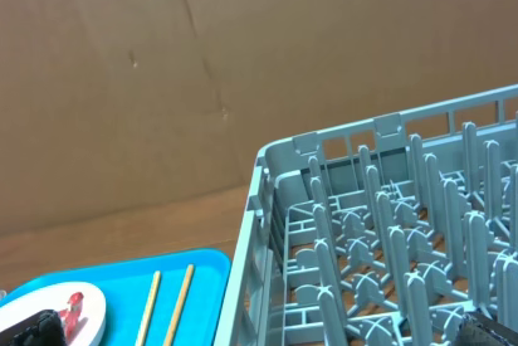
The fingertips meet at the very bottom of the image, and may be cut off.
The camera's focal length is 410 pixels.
(1) Which way should I jog the tool to line it up with the chopstick @ (156, 278), left or right?
Solution: left
(2) What's the remaining forward stroke to the chopstick @ (156, 278)?
Solution: 11.9 inches
